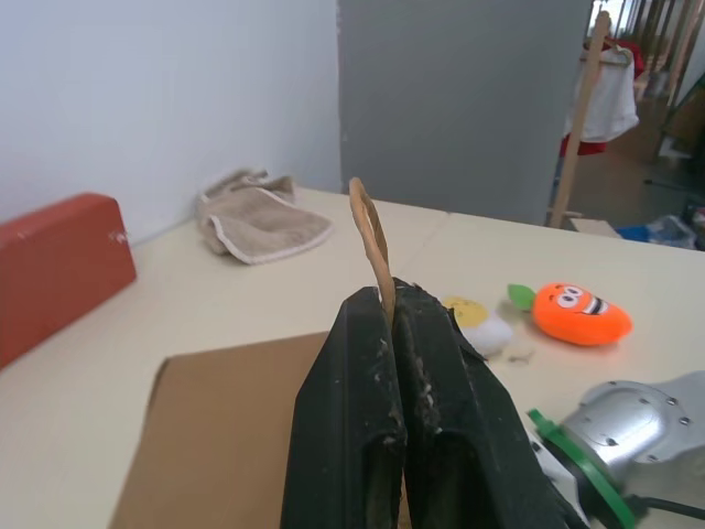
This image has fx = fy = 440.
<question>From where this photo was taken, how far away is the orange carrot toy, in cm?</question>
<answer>Its depth is about 40.5 centimeters.</answer>
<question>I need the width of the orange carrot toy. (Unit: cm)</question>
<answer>Approximately 5.3 centimeters.</answer>
